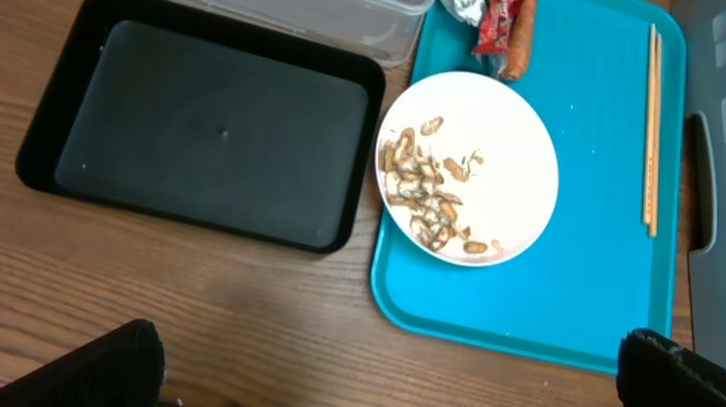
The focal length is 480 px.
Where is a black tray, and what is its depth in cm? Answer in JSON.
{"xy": [205, 118], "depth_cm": 44.1}
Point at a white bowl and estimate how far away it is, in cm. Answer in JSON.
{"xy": [495, 126], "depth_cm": 47.7}
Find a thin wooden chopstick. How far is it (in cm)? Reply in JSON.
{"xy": [651, 67], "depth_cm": 54.7}
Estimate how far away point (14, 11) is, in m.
0.430
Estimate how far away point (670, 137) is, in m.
0.527
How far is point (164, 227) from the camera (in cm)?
41.4
